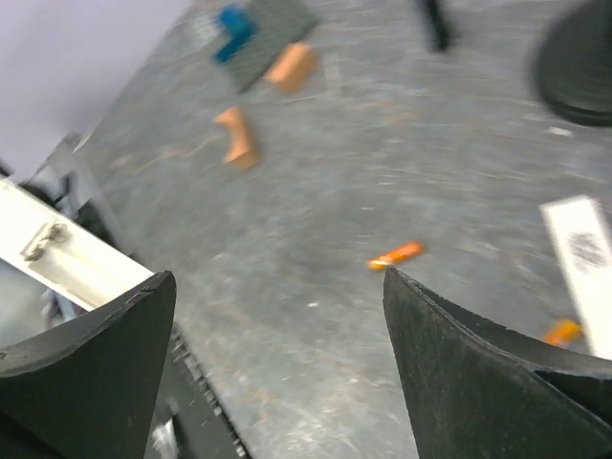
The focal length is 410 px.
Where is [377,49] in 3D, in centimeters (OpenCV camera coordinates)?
(7.4, -18.8, 43.4)

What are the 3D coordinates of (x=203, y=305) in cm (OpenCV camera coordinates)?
(-10.7, 7.9, 42.2)

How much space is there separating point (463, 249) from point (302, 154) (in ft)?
0.623

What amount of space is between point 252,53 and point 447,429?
0.516 metres

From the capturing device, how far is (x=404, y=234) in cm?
34.6

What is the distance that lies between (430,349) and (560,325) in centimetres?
21.3

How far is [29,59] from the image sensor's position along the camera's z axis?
614 mm

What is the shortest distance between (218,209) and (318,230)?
136 millimetres

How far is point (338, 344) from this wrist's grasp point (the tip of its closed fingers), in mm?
207

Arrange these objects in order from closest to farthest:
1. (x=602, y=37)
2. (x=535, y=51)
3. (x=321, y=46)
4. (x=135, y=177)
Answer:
(x=602, y=37), (x=535, y=51), (x=321, y=46), (x=135, y=177)

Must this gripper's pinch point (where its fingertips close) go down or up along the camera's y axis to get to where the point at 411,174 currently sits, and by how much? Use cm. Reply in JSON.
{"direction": "up", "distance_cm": 6.5}

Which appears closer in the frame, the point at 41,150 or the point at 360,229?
the point at 360,229

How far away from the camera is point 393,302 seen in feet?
0.440

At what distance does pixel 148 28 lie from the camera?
691mm

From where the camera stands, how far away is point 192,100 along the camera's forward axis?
0.565 metres

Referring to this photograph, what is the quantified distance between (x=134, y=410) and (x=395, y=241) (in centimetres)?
27.3

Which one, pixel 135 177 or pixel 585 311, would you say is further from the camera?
pixel 135 177

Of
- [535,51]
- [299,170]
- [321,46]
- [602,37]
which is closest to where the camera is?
[602,37]

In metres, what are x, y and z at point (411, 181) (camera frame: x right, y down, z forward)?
(0.090, -0.041, 0.360)

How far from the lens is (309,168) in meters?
0.420

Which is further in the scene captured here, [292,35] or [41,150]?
[41,150]

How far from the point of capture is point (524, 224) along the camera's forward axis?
1.002 feet

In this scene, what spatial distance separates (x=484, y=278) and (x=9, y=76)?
28.28 inches

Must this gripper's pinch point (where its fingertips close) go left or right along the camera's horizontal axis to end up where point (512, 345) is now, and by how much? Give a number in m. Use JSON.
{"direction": "right", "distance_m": 0.050}

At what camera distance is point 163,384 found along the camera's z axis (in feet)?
1.335

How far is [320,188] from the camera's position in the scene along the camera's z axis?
1.326ft

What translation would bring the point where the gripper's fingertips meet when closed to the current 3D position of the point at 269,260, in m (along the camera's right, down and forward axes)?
(-0.026, 0.013, 0.254)
